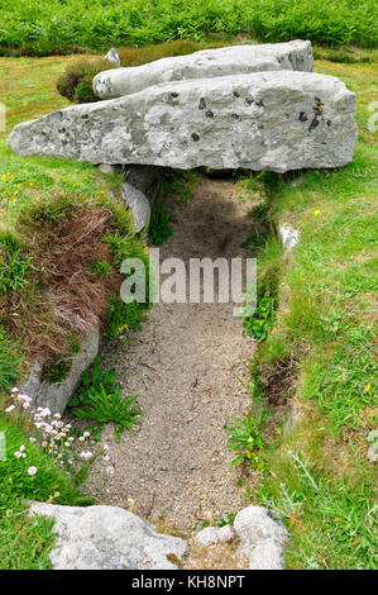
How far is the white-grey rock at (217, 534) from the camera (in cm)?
354.7
